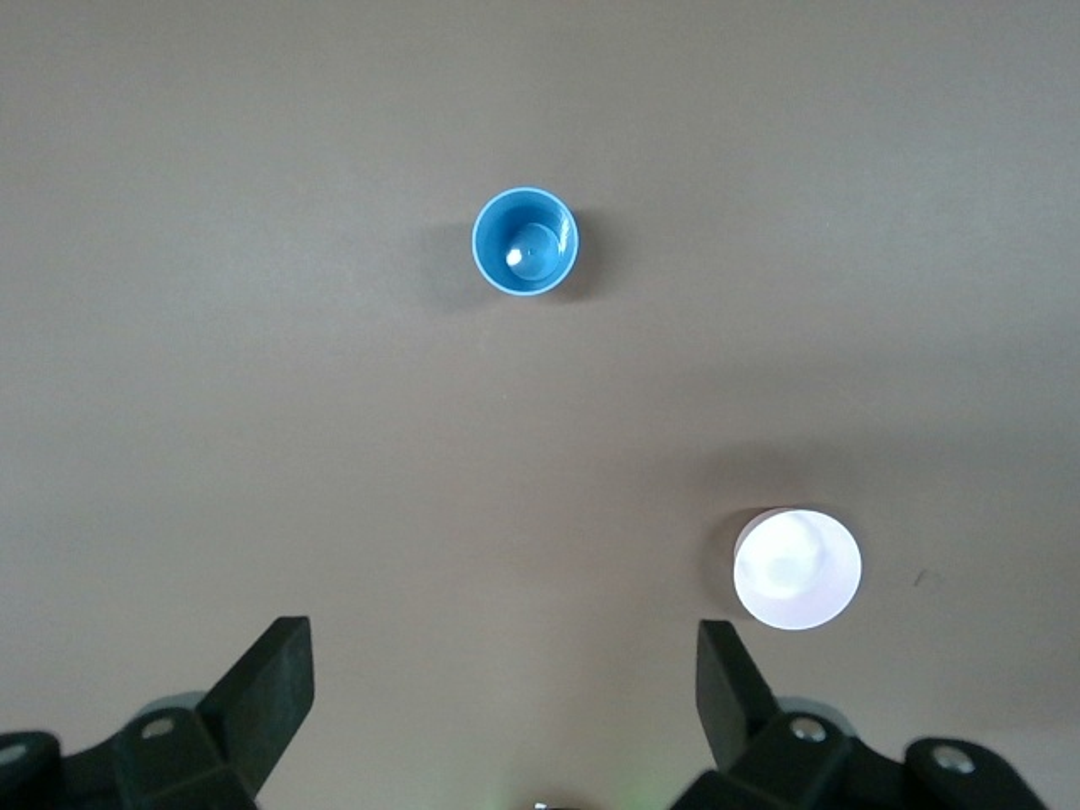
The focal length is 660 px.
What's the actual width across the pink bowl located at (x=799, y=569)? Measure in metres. I'd estimate 0.121 m.
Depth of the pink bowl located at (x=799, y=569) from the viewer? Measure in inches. Maybe 25.4 in.
